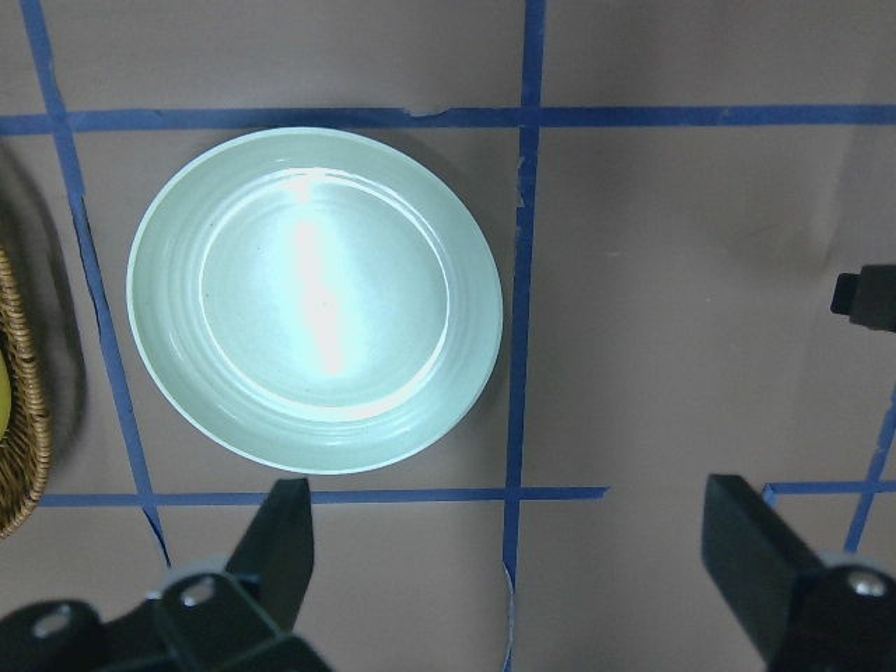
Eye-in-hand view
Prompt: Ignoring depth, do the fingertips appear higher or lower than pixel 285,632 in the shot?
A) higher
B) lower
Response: A) higher

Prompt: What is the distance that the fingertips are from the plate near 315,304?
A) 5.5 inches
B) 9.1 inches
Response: B) 9.1 inches

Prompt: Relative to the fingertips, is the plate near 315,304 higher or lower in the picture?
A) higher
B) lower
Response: A) higher

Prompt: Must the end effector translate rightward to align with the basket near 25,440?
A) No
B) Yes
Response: A) No

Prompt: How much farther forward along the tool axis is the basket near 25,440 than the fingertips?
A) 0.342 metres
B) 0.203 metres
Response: B) 0.203 metres

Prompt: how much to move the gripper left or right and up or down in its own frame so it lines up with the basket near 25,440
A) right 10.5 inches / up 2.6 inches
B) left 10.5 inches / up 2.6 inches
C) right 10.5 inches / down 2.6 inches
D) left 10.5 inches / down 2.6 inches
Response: D) left 10.5 inches / down 2.6 inches

